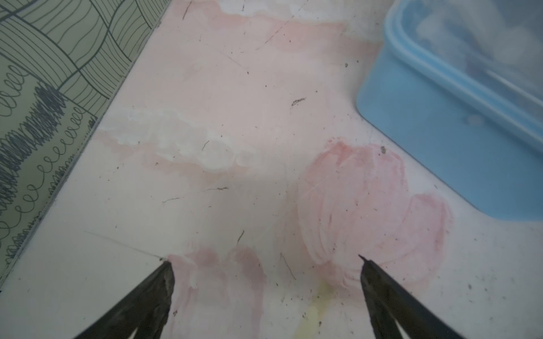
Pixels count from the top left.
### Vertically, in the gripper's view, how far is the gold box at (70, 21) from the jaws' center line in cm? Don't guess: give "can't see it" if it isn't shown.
can't see it

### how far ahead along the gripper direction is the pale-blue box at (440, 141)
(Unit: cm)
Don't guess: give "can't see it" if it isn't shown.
5.4 centimetres.

